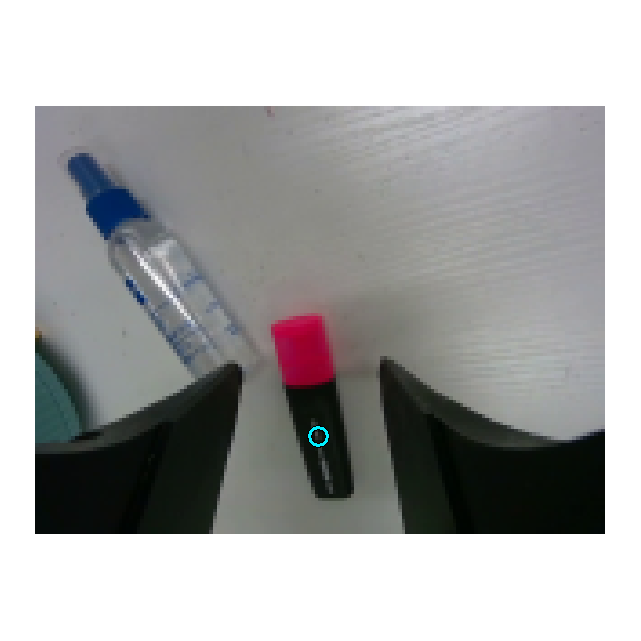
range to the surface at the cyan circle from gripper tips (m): 0.053
